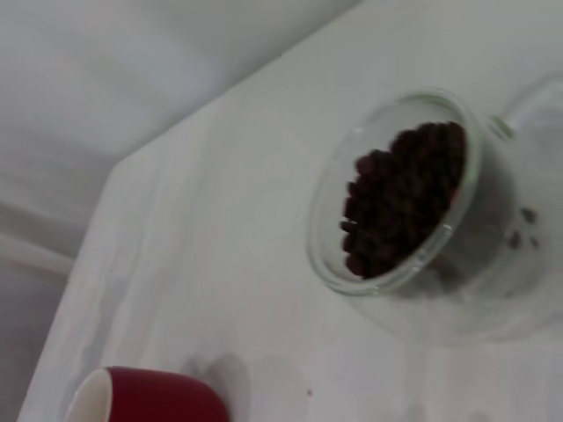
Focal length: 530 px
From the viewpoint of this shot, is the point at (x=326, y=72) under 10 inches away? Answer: no
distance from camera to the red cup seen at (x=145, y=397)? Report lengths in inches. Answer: 12.7 inches
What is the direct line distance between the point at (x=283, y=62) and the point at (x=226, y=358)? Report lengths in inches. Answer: 10.9 inches
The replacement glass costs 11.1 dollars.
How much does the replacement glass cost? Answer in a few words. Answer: 11.1 dollars
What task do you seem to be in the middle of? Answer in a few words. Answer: Possibly pouring or moving small dark pieces.
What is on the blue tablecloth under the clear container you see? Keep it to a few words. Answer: The surface is white, not blue.
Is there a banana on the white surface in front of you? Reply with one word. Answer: No
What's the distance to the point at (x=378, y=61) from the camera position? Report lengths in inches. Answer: 14.7 inches
